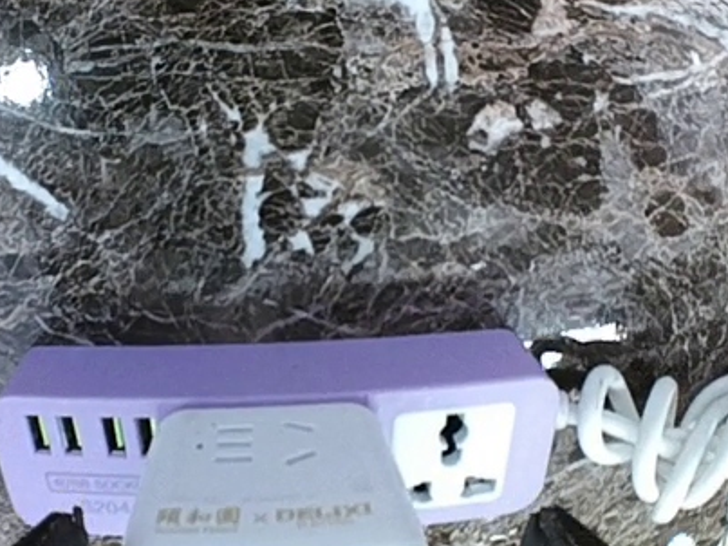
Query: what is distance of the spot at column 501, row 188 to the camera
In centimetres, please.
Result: 17.6 centimetres.
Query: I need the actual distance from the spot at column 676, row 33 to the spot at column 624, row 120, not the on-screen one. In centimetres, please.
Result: 3.4 centimetres.
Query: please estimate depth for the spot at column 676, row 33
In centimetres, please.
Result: 16.8 centimetres.
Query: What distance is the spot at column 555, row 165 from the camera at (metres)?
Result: 0.176 metres.
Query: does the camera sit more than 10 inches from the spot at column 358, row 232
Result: No.
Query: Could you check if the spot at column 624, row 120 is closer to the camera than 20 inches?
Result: Yes.
